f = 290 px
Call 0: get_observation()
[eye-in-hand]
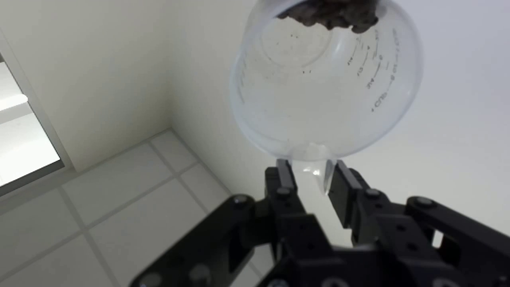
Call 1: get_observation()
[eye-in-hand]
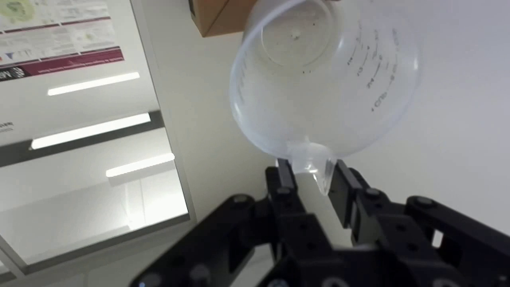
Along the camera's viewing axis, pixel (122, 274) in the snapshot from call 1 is 1.3 metres out.
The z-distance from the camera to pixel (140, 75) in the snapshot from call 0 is 1.1 metres.
